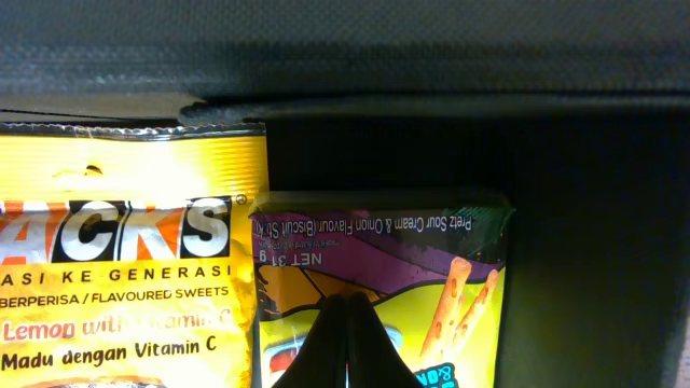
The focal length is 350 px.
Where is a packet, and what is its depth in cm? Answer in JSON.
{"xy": [403, 247], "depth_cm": 9.8}
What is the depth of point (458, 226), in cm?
9.9
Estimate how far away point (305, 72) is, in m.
0.048
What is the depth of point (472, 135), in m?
0.113
